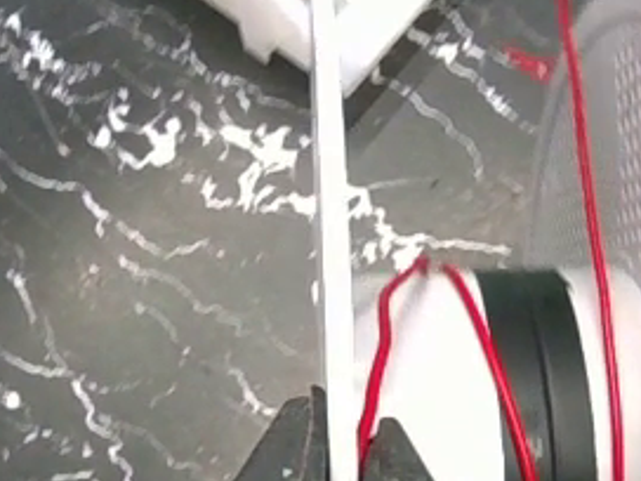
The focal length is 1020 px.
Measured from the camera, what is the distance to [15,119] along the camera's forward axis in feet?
1.651

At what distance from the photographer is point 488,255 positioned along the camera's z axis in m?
0.465

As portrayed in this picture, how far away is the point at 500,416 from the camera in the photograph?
0.556 feet

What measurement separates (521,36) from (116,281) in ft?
0.747

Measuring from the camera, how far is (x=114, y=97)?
504 mm

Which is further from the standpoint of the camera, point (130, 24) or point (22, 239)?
point (130, 24)

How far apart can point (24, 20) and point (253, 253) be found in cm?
17.2

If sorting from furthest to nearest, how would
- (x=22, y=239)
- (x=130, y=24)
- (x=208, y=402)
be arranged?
1. (x=130, y=24)
2. (x=22, y=239)
3. (x=208, y=402)

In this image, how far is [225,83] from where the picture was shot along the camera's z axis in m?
0.503

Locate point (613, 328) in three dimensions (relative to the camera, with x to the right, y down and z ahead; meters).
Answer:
(0.054, 0.016, 0.185)

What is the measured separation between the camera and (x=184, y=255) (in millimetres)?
474

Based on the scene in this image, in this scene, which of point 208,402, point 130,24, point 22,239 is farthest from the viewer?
point 130,24

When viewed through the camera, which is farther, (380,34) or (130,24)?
(130,24)

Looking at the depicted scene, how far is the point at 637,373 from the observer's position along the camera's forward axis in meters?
0.178

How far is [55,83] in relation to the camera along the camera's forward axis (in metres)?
0.509

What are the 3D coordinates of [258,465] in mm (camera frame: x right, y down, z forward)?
(-7, 25, 114)

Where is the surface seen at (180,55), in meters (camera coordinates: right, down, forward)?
(-0.068, -0.090, 0.509)

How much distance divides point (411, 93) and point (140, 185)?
0.136 m

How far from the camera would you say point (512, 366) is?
0.174 metres

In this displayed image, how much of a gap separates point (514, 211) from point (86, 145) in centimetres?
20.6

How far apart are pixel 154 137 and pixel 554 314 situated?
13.54 inches

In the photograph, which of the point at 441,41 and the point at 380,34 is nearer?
the point at 380,34

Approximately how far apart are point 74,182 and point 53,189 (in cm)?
1.0
